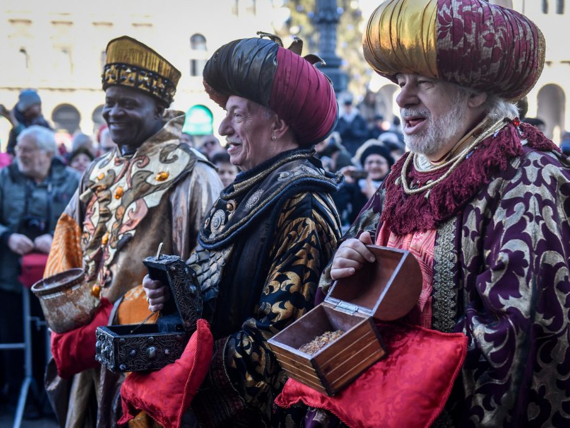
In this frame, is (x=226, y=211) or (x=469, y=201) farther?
(x=226, y=211)

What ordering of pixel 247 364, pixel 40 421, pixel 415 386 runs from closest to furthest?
1. pixel 415 386
2. pixel 247 364
3. pixel 40 421

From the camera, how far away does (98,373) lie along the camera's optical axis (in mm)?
3431

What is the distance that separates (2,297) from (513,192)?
207 inches

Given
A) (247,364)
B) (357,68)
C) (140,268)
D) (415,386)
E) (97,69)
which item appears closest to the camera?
(415,386)

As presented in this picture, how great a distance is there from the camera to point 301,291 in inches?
102

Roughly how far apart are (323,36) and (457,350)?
1622cm

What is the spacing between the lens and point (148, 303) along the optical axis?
9.58 feet

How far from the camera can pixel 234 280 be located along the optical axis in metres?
2.76

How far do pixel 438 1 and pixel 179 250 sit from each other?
1853 mm

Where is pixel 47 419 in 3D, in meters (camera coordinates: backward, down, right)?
(-5.76, 1.70, -1.97)

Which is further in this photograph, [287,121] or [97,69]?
[97,69]

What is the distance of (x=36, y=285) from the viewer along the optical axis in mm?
3375

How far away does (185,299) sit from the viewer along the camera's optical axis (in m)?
2.65

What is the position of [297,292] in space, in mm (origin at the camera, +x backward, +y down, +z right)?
(-2582, 294, 47)

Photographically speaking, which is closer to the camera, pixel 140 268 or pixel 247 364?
pixel 247 364

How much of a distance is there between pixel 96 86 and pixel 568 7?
69.9 feet

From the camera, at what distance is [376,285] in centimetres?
204

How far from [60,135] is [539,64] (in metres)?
20.1

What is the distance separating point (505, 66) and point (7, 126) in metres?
13.4

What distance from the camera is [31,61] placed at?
23.3 m

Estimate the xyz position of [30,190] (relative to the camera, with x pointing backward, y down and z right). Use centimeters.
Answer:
(-596, -20, -218)

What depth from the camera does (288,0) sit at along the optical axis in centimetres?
3688
